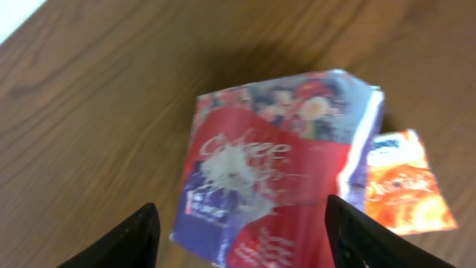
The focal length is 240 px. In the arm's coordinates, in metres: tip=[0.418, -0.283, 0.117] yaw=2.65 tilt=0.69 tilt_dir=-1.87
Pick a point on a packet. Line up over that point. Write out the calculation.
Packet: at (285, 129)
Where the gripper would land: (247, 214)
Error right in the image ≈ 0.022 m
Error up in the image ≈ 0.045 m
Image right, in the arm's axes = (cos(yaw), sin(yaw)) = (cos(2.65), sin(2.65)) = (-0.882, 0.472)
Image up, in the arm's axes = (-sin(yaw), cos(yaw)) = (-0.472, -0.882)
Move = error right × image right + error up × image up = 0.022 × (-0.882, 0.472) + 0.045 × (-0.472, -0.882) = (-0.041, -0.029) m
Goal = tip + move = (0.418, -0.283) + (-0.041, -0.029) = (0.377, -0.312) m
Distance to move = √((-0.041)² + (-0.029)²) = 0.050 m
Lined up already (within 0.02 m)? 0.050 ≥ 0.02, so no
